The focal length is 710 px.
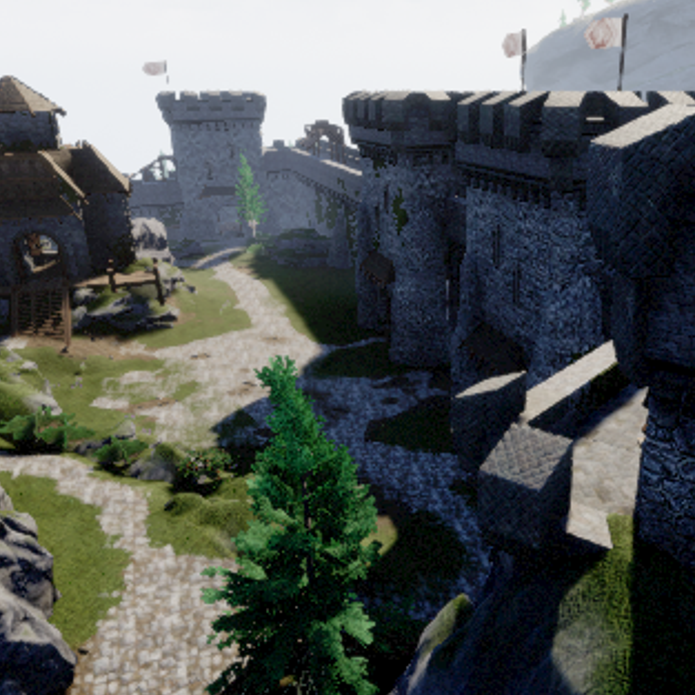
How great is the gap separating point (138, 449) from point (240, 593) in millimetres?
17268

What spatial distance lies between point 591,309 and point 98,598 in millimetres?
20588

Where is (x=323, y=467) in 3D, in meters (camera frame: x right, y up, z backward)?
(-0.50, -3.15, -19.06)

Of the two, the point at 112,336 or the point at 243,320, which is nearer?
the point at 112,336

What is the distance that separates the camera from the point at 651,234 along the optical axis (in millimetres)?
9304

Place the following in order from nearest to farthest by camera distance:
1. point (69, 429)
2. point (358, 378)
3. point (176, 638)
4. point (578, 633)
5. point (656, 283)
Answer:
1. point (656, 283)
2. point (578, 633)
3. point (176, 638)
4. point (69, 429)
5. point (358, 378)

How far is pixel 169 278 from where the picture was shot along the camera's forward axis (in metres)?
61.7

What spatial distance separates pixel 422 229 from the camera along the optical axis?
4620cm

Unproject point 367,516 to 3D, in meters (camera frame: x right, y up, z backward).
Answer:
(0.63, -4.34, -18.47)

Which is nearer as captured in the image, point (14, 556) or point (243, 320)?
point (14, 556)

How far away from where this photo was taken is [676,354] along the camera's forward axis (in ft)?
32.1

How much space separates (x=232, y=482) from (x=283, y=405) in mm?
14147

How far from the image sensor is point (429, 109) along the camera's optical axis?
144 ft

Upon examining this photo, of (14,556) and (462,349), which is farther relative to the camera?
(462,349)

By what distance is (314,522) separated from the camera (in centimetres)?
1903

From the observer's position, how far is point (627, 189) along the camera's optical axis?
29.9ft

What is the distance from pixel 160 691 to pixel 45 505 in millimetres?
11444

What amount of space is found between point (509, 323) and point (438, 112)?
1719 centimetres

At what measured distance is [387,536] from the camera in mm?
29997

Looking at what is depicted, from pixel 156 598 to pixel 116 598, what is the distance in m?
1.20

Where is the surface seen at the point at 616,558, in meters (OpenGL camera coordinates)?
(4.66, -3.67, -11.61)

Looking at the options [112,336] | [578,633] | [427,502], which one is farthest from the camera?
[112,336]

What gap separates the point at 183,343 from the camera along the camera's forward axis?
55.3 metres
